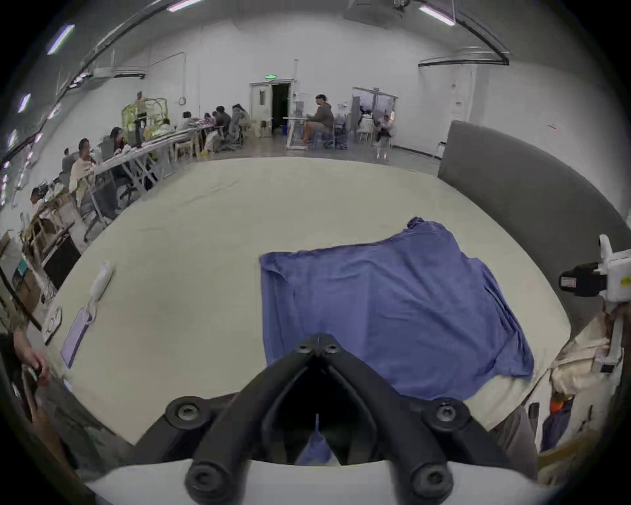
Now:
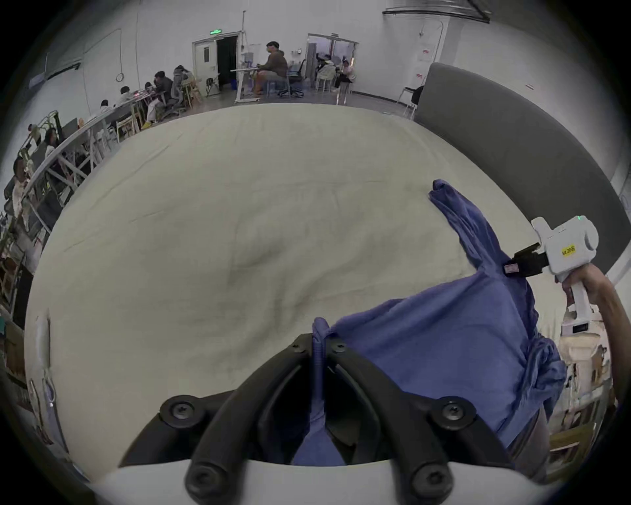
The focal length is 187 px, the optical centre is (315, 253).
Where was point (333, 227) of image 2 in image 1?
[346, 248]
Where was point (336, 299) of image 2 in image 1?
[339, 284]
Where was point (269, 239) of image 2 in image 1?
[306, 250]
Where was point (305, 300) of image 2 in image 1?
[321, 281]
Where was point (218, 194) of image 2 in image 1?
[276, 221]
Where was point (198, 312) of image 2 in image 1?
[257, 278]
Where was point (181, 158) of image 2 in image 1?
[249, 192]
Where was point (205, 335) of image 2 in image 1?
[259, 289]
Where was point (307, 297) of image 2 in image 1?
[323, 280]
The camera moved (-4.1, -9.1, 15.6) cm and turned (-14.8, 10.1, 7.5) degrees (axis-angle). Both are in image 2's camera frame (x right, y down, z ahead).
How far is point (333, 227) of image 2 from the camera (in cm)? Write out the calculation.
Same point in image 1: (346, 248)
Lens distortion: small
Corrected for the turn = (346, 248) rotated by (14.8, -10.1, -7.5) degrees = (309, 197)
Parallax in y = 197 - 227 = -30 px
Pixels from centre = 197 - 253 = -56 px
Depth = (focal length * move down - pixels from centre * move ahead) / parallax = (187 * (-9.1) - (-56) * 15.6) / (-30) = (-1701.7 - (-873.6)) / (-30) = -828.1 / (-30) = 27.6 cm
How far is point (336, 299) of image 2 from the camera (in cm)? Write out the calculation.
Same point in image 1: (339, 284)
Lens distortion: small
Corrected for the turn = (339, 284) rotated by (14.8, -10.1, -7.5) degrees = (306, 234)
Parallax in y = 234 - 299 = -65 px
Pixels from centre = 234 - 253 = -19 px
Depth = (focal length * move down - pixels from centre * move ahead) / parallax = (187 * (-9.1) - (-19) * 15.6) / (-65) = (-1701.7 - (-296.4)) / (-65) = -1405.3 / (-65) = 21.6 cm
